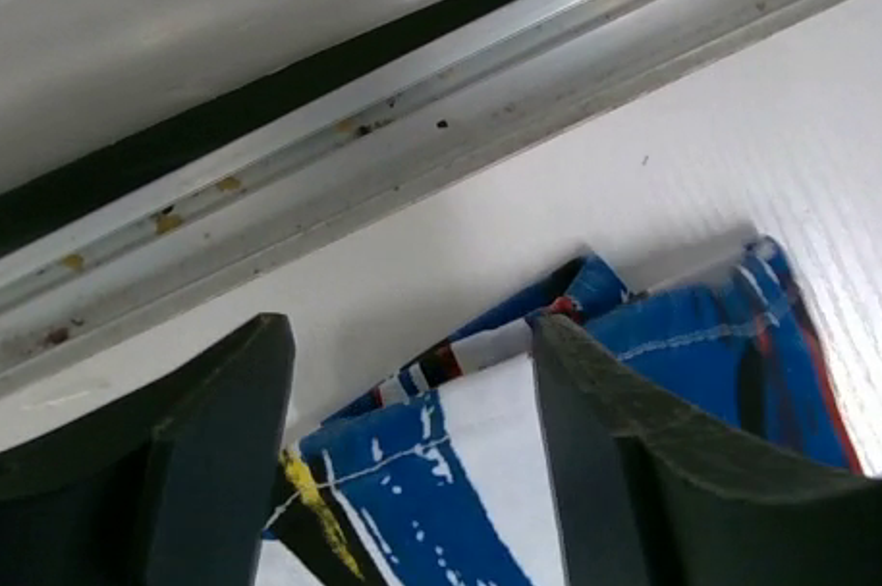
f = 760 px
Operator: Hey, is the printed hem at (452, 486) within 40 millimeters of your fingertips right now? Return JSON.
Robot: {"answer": false}
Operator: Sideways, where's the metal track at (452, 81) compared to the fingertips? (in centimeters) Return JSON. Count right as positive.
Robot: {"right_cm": 1.1}
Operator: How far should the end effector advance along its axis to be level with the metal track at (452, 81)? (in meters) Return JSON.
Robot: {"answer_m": 0.127}
